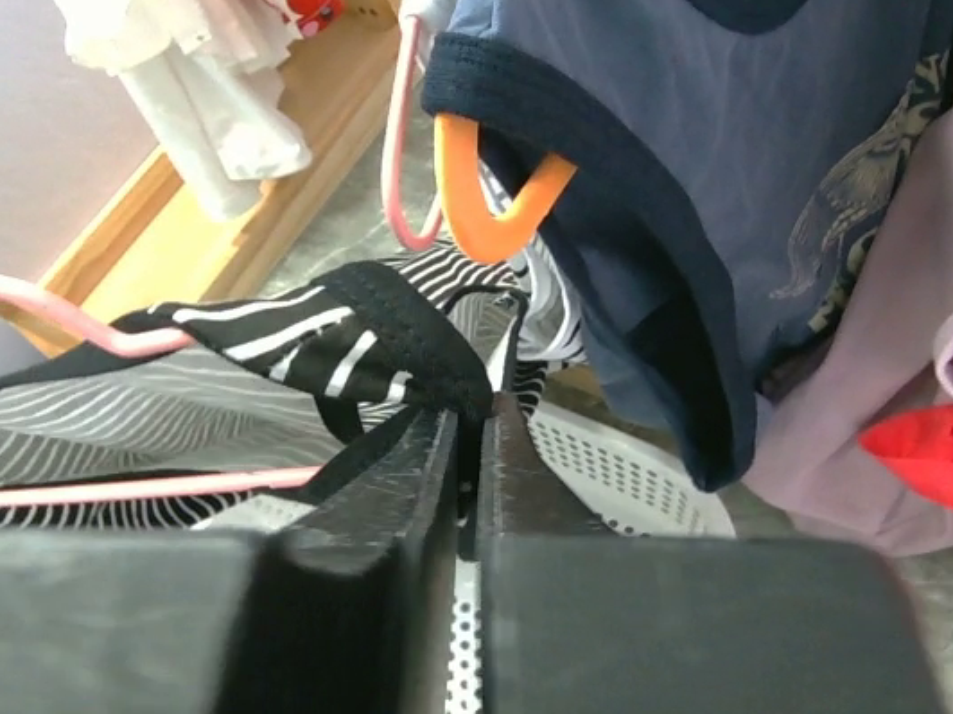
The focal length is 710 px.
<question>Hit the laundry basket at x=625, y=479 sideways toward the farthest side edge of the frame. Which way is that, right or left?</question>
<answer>Left</answer>
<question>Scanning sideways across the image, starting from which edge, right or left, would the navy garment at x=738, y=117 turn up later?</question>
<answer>Left</answer>
